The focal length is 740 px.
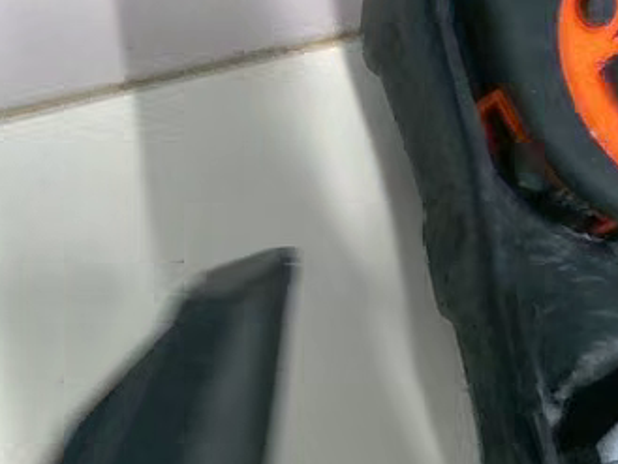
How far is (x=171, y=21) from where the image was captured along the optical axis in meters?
0.14

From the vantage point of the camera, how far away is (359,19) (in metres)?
0.14

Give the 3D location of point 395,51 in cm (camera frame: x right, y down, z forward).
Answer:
(1.4, -2.9, 11.9)

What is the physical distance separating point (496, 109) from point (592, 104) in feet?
0.05

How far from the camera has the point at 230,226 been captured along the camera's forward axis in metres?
0.13

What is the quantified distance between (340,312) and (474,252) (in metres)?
0.03

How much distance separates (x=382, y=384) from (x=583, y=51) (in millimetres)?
63

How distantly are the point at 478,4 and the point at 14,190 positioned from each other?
7.9cm

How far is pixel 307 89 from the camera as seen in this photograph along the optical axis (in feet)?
0.45

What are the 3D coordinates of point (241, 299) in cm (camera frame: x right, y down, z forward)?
(-0.8, 0.8, 8.9)

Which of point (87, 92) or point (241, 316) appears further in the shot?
point (87, 92)

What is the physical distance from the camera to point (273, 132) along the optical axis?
0.13 m

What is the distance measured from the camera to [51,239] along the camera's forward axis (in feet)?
0.41

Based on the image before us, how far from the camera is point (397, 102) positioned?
0.400ft

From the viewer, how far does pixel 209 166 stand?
13.0 cm

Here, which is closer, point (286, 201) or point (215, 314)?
point (215, 314)

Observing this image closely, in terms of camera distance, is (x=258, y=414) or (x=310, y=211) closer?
(x=258, y=414)

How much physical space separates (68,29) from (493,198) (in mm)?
78

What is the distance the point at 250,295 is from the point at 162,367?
1.7cm

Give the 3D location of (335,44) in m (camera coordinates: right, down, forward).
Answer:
(0.005, -0.036, 0.141)

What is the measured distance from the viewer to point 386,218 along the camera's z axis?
0.433 ft
